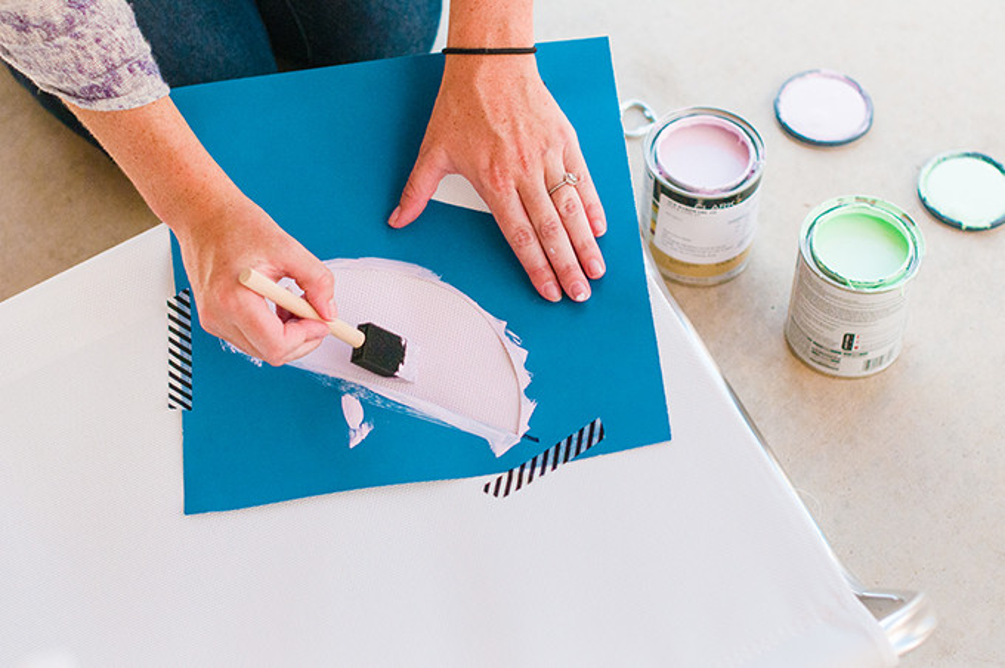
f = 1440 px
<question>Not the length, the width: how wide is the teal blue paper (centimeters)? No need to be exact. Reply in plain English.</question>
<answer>About 30cm, judging by the image.</answer>
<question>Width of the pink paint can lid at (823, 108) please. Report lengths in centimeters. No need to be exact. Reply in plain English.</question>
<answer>Best guess: 9cm.</answer>
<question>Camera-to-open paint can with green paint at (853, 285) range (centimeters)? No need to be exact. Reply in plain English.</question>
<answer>105cm from the camera.</answer>
